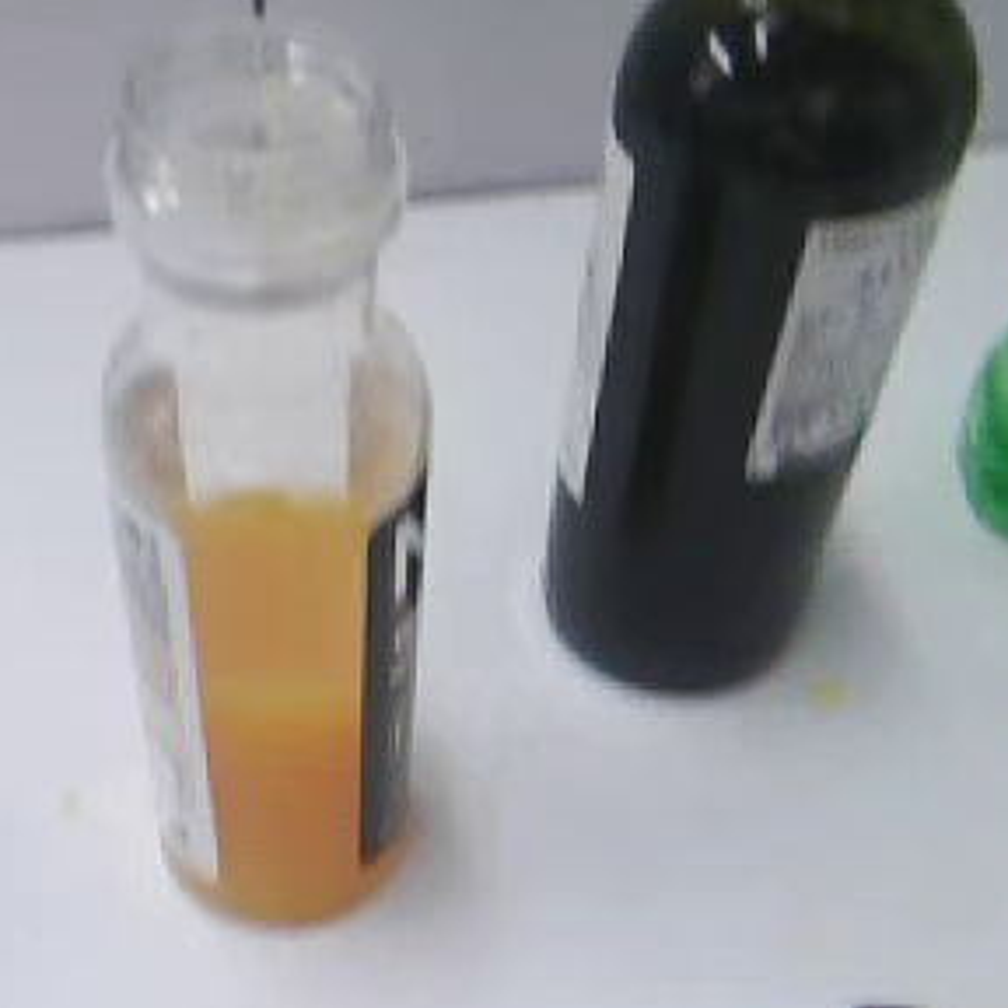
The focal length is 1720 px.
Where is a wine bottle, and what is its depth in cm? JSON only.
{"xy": [792, 113], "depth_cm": 27.7}
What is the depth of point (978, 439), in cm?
42.3
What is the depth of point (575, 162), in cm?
52.3
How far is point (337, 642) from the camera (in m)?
0.278
